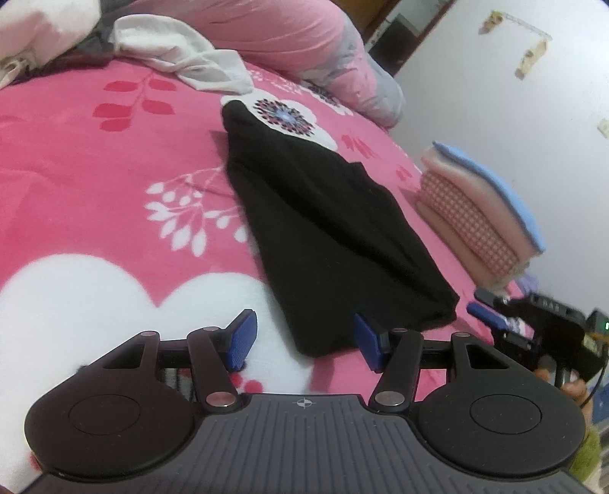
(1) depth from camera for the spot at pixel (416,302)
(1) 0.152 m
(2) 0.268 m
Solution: 2
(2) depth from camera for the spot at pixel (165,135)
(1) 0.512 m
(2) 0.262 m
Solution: 2
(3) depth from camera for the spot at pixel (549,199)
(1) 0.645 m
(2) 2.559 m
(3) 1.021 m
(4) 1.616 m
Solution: 3
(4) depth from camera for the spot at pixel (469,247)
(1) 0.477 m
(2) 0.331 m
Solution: 1
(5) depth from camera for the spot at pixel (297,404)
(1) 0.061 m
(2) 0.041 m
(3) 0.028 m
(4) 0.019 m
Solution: 1
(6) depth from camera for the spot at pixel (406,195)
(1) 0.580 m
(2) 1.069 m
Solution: 1
